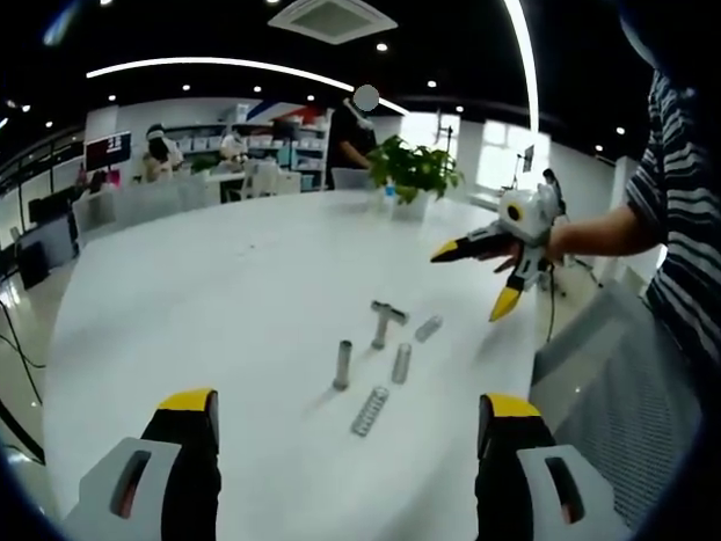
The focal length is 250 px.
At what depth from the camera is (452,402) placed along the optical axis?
0.213 metres

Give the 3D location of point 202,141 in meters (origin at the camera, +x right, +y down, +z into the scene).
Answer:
(-2.713, -2.277, 3.182)

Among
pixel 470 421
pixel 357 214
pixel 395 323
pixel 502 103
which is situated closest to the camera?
pixel 470 421

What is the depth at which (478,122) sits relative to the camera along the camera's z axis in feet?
12.246

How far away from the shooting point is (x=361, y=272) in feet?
1.517

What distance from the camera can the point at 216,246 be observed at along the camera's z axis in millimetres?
516

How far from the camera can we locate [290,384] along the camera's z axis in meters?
0.219

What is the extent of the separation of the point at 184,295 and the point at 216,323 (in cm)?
10.5

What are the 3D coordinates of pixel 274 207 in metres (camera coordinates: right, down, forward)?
(-0.341, -0.251, 0.913)

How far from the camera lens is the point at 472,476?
0.445 feet

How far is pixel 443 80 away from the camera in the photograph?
11.027ft

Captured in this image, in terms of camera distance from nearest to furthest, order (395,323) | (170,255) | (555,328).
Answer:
(395,323), (170,255), (555,328)

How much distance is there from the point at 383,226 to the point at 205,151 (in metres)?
4.209

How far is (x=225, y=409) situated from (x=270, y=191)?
275.6 cm

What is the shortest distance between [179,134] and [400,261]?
14.796ft

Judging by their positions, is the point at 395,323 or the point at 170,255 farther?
the point at 170,255

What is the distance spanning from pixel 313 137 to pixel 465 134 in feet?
9.893

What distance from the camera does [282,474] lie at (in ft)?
0.432

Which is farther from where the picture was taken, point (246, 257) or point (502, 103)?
point (502, 103)

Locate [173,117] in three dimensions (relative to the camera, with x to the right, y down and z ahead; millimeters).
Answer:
(-3134, -2662, 2626)

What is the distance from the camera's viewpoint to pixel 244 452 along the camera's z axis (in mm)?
141

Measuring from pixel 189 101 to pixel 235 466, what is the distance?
4982mm

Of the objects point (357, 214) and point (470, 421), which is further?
point (357, 214)
